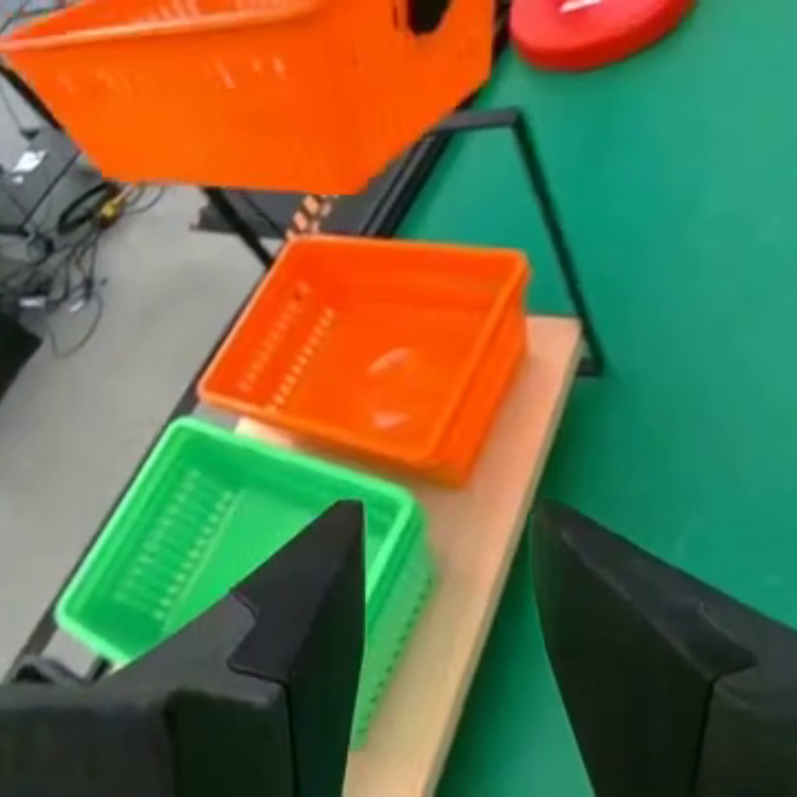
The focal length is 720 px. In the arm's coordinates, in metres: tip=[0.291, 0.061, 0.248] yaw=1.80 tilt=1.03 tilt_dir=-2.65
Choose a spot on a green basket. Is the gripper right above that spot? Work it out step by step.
Green basket: pixel (224, 494)
Spot straight below the gripper: (656, 778)
Gap right in the image ≈ -0.191 m
Gap up in the image ≈ 0.143 m
Image right, in the arm's axes = (cos(yaw), sin(yaw)) = (cos(1.80), sin(1.80)) = (-0.227, 0.974)
Image up, in the arm's axes = (-sin(yaw), cos(yaw)) = (-0.974, -0.227)
Move = gap right * image right + gap up * image up = -0.191 * (-0.227, 0.974) + 0.143 * (-0.974, -0.227) = (-0.096, -0.218) m
Target = tip + move = (0.291, 0.061) + (-0.096, -0.218) = (0.195, -0.157) m
Distance to move = sqrt((-0.096)^2 + (-0.218)^2) = 0.238 m
Lined up (within 0.02 m)? 0.238 >= 0.02, so no
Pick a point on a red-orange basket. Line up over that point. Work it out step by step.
Red-orange basket: pixel (368, 357)
Spot straight below the gripper: (656, 778)
Gap right in the image ≈ -0.111 m
Gap up in the image ≈ 0.222 m
Image right, in the arm's axes = (cos(yaw), sin(yaw)) = (cos(1.80), sin(1.80)) = (-0.227, 0.974)
Image up, in the arm's axes = (-sin(yaw), cos(yaw)) = (-0.974, -0.227)
Move = gap right * image right + gap up * image up = -0.111 * (-0.227, 0.974) + 0.222 * (-0.974, -0.227) = (-0.191, -0.159) m
Target = tip + move = (0.291, 0.061) + (-0.191, -0.159) = (0.100, -0.098) m
Distance to move = sqrt((-0.191)^2 + (-0.159)^2) = 0.249 m
Lined up to begin with (within 0.02 m)? 0.249 >= 0.02, so no
